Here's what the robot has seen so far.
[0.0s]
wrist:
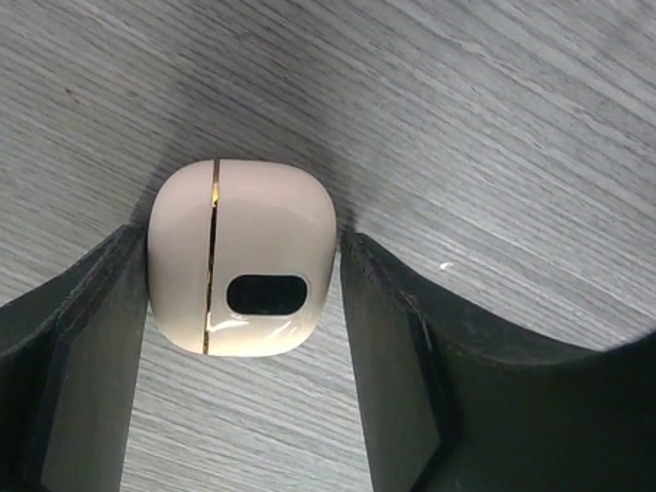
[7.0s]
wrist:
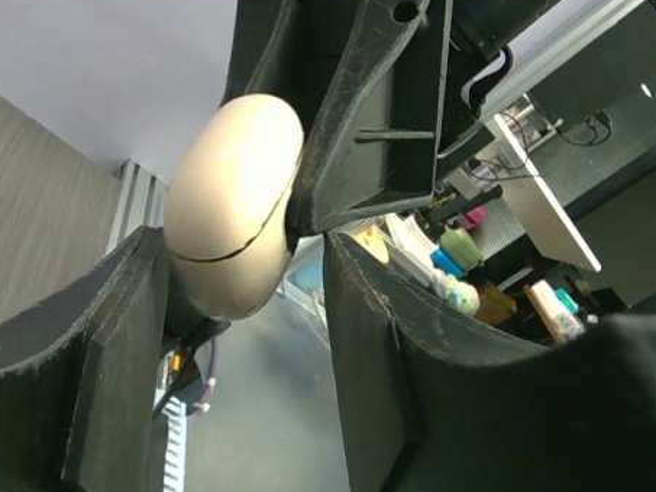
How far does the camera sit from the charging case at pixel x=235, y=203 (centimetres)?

11.7

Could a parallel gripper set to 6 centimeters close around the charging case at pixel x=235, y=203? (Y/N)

Y

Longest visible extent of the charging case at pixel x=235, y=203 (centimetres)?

5.3

